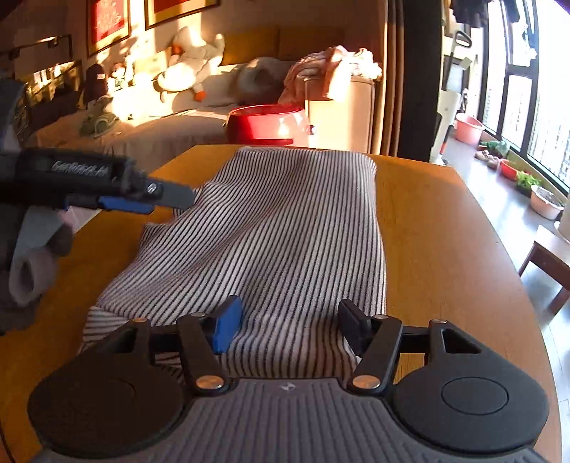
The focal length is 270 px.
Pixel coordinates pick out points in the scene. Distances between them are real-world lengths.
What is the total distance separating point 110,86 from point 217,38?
1184mm

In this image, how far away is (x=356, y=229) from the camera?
209 millimetres

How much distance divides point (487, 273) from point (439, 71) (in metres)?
1.354

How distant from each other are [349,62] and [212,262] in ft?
2.833

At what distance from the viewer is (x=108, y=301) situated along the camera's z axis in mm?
137

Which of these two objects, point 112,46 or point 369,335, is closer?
point 369,335

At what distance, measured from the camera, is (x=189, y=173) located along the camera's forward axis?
0.400m

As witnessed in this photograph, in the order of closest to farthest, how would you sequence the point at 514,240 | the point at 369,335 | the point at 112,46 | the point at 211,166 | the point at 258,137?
the point at 369,335
the point at 211,166
the point at 258,137
the point at 514,240
the point at 112,46

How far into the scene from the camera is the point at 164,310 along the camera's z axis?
129mm

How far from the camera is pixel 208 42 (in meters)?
1.387

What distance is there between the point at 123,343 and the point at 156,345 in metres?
0.012

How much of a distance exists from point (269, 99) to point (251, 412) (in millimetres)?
1506

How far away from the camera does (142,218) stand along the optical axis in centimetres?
29.7

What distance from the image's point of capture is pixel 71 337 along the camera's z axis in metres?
0.156

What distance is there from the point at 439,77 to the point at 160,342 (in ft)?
5.075

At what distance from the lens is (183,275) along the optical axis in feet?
0.560

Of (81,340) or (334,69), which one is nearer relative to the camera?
(81,340)

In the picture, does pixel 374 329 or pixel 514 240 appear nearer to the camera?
pixel 374 329

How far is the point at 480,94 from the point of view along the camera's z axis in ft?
8.490

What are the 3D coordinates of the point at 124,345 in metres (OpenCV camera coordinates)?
(-0.055, 0.034, 0.071)

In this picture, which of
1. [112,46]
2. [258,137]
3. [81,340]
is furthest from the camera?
[112,46]

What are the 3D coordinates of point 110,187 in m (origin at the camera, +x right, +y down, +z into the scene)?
(-0.089, -0.028, 0.110)

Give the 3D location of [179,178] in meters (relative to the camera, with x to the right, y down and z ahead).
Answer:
(-0.172, -0.101, 0.387)
